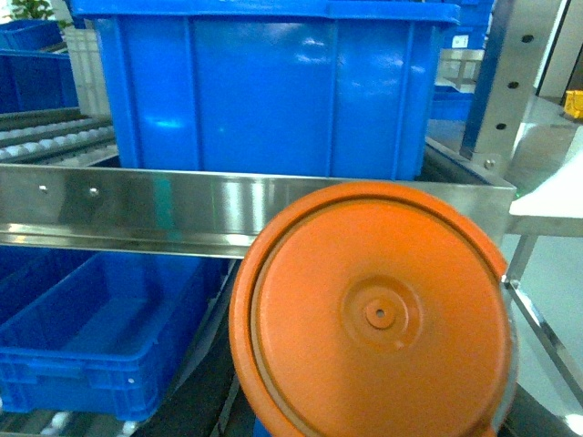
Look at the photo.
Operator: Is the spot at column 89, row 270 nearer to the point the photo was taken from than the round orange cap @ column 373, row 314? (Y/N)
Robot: N
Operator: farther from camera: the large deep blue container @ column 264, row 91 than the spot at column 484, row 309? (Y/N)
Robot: Y
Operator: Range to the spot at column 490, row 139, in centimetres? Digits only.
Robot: 46.7
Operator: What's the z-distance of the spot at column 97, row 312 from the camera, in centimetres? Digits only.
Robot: 103.1
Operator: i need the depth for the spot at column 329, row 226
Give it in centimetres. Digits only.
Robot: 6.6
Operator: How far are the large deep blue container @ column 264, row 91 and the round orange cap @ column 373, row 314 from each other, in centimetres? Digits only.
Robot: 31.8
